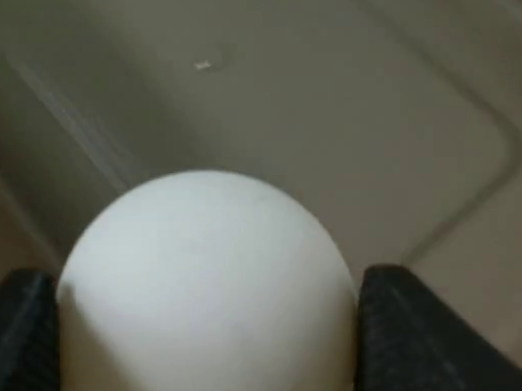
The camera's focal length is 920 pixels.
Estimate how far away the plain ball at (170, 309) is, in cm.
11.3
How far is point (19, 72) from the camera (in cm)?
30.6
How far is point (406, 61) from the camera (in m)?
0.287
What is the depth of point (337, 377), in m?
0.110
